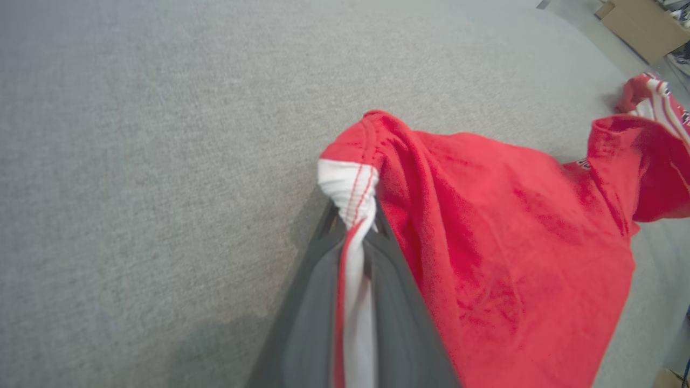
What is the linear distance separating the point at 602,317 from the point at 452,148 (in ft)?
0.463

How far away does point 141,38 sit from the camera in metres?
0.173

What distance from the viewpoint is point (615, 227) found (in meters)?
0.183

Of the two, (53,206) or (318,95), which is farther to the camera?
(318,95)

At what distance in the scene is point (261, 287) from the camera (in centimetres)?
12.5

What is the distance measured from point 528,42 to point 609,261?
1.020 feet

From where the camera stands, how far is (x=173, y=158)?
0.139 metres

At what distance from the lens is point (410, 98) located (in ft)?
0.698

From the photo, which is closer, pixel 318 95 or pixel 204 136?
pixel 204 136

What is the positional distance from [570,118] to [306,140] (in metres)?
0.297

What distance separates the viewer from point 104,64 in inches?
6.09

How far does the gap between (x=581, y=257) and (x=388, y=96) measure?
0.174 m

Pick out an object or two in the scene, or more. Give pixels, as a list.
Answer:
- white hem (347,188)

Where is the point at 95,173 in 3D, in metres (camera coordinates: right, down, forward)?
(-0.123, -0.006, 0.125)

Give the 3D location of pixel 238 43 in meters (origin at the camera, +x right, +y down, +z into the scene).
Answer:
(-0.079, -0.106, 0.193)

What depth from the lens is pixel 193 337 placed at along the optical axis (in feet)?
0.360

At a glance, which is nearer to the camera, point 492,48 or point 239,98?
point 239,98

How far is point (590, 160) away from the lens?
0.200 meters
